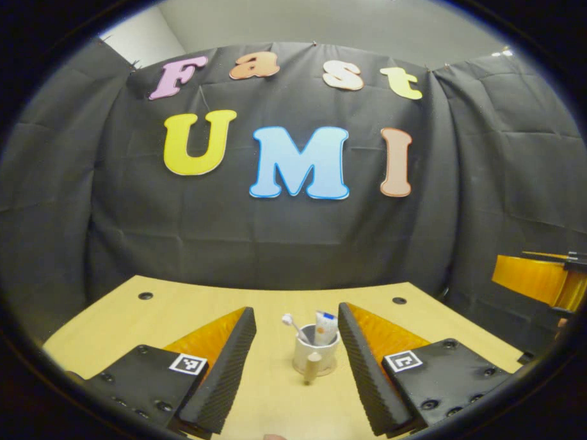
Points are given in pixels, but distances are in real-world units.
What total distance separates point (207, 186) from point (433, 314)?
105.0cm

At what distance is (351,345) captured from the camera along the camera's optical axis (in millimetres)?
95

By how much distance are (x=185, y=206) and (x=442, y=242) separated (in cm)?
125.6

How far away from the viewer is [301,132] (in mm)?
817

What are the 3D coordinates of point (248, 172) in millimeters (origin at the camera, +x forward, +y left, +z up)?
(822, 190, 227)

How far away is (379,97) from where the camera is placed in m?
0.77

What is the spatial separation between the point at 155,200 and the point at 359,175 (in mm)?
939

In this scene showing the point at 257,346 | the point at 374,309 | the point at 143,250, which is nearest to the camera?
the point at 257,346

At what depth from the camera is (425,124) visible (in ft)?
2.53

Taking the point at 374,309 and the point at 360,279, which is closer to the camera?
the point at 374,309

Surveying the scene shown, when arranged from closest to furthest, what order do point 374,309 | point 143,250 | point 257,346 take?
1. point 257,346
2. point 374,309
3. point 143,250

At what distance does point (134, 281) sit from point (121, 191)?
1.735 ft

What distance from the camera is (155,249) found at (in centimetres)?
82.8

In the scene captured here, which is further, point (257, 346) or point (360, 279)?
point (360, 279)

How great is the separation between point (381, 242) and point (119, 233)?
132.6 cm

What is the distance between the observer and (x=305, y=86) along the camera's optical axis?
2.593 feet

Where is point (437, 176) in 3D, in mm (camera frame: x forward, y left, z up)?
(784, -690, 239)

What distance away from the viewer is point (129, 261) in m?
0.82

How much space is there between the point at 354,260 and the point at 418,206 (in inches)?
16.33

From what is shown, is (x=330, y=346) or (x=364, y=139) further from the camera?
(x=364, y=139)

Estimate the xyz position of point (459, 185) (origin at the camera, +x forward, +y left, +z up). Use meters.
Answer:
(0.791, -0.862, 0.207)

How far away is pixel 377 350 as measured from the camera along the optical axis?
7.5 centimetres

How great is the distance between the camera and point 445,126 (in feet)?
2.43
